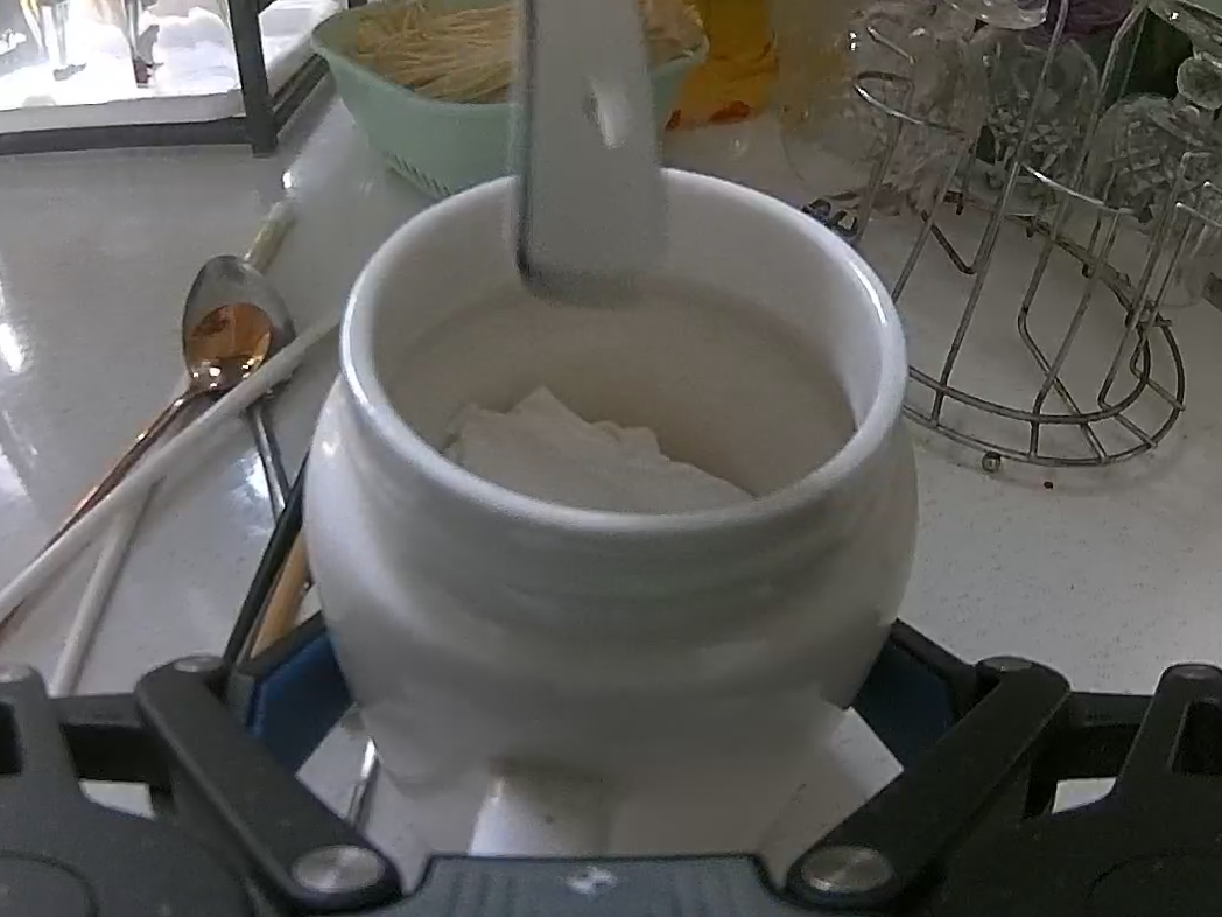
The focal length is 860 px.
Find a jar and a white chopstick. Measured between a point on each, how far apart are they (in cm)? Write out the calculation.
Jar: pixel (650, 673), depth ≈ 7.8 cm
White chopstick: pixel (216, 421), depth ≈ 24.0 cm
Offset in the image plane ≈ 12.1 cm
Depth offset = 24.0 - 7.8 = 16.2 cm
Straight-line distance = sqrt(offset in the image plane^2 + depth offset^2) = sqrt(12.1^2 + 16.2^2) = 20.2 cm
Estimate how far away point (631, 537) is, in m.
0.07
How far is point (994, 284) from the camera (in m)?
0.32
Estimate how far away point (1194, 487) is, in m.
0.25
